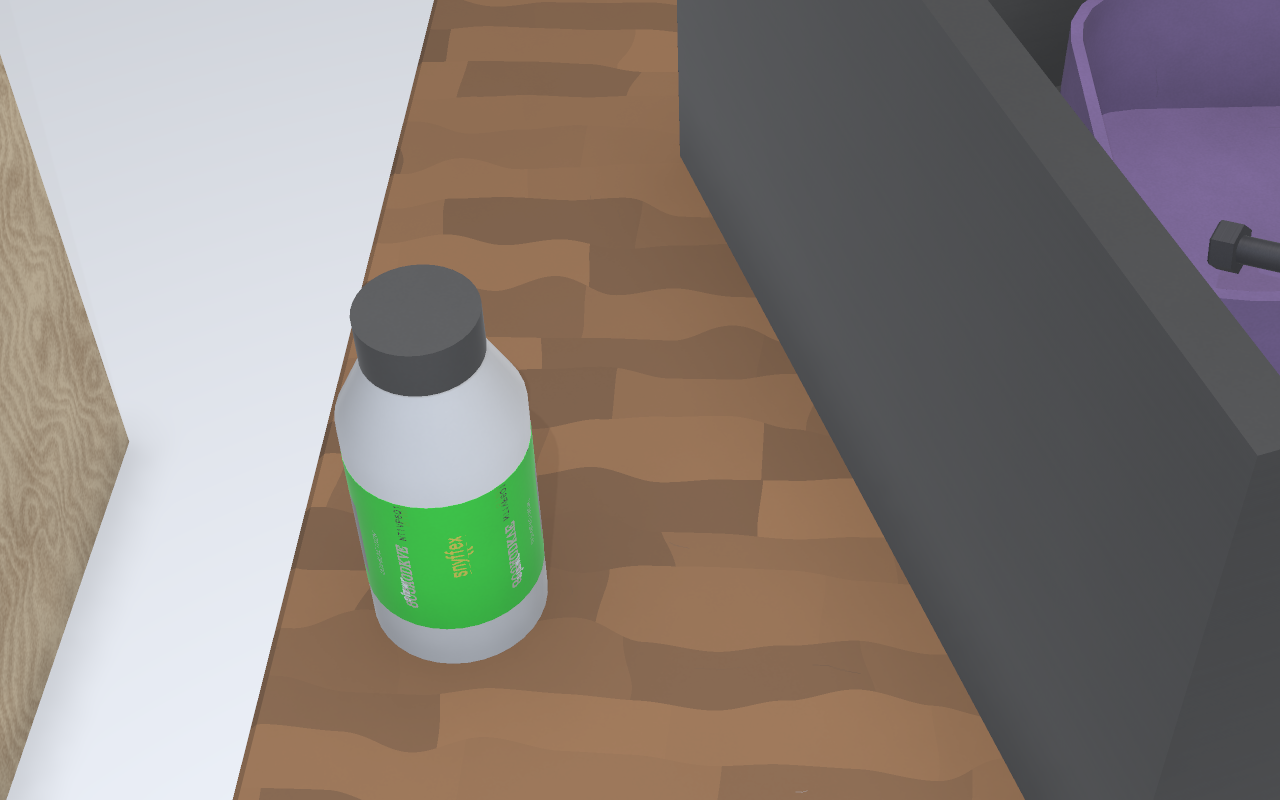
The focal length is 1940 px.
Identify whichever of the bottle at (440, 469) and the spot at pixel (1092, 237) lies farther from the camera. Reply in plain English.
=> Comparing how far the bottle at (440, 469) and the spot at pixel (1092, 237) are from the camera, the farther is the bottle at (440, 469).
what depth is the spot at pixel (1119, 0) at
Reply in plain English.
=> Measured from the camera, the spot at pixel (1119, 0) is 23.7 inches away.
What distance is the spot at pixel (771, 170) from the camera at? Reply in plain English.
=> Along the camera's viewing axis, the spot at pixel (771, 170) is 21.3 inches out.
